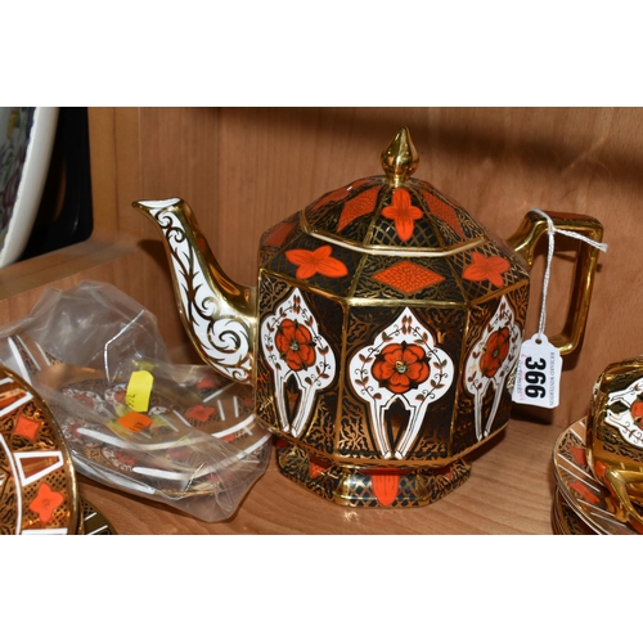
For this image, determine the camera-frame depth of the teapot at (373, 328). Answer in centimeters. Looks like 61.8cm.
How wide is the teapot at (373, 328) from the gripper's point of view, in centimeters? About 20.0cm across.
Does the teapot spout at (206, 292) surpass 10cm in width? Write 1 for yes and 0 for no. 0
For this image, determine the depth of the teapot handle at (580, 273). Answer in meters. 0.711m.
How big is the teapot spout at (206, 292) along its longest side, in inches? Around 4.2in, longest side.
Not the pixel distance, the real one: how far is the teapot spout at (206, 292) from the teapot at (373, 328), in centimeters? Somewhere around 10.8cm.
